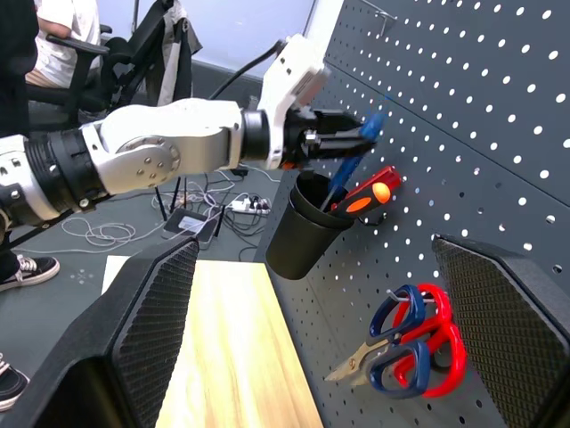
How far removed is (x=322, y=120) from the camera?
0.34 meters

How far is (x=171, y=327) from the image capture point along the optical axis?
0.263ft

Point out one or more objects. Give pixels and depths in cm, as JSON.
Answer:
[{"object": "blue-handled screwdriver", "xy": [342, 175], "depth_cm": 37.6}, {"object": "red-handled scissors", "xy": [432, 343], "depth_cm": 26.6}, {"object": "red-handled screwdriver", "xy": [377, 177], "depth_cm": 36.0}, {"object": "dark blue scissors", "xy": [392, 343], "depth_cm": 29.8}]

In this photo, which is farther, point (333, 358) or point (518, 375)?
point (333, 358)

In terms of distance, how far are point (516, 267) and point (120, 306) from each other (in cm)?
8.0

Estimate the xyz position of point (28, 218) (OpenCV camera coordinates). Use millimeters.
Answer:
(-191, 4, 264)

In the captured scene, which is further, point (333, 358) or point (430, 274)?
point (333, 358)

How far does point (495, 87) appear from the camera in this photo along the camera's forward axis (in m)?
0.27

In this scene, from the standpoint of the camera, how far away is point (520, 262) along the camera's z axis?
0.07 meters

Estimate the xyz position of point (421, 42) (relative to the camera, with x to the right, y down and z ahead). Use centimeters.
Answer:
(14.4, -17.4, 35.4)

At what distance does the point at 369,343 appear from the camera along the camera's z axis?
0.34 m

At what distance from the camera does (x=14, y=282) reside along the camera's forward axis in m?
1.24

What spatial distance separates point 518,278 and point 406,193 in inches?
11.46

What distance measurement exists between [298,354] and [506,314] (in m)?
0.51

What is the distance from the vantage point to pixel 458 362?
0.803 feet

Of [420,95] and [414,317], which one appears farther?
[420,95]

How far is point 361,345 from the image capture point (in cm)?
39.3

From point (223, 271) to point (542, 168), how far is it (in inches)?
20.49
